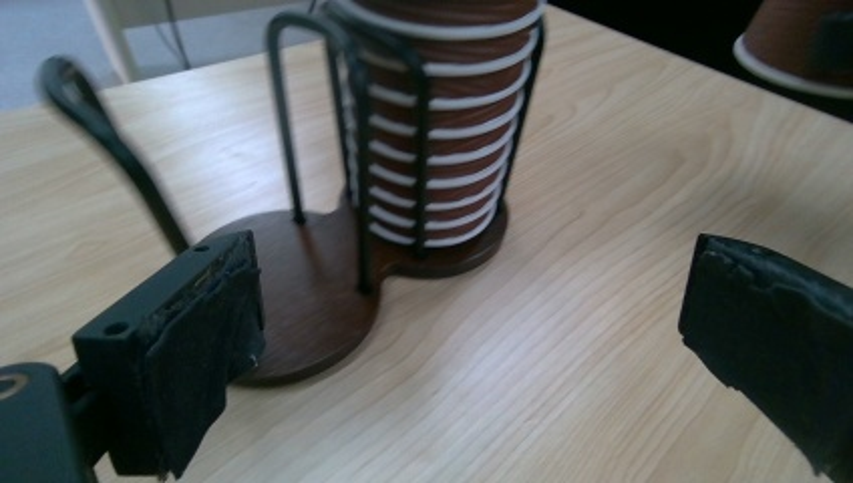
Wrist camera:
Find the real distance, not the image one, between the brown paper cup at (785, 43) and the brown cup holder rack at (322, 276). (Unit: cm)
26.4 cm.

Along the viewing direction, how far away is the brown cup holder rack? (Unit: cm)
22.8 cm.

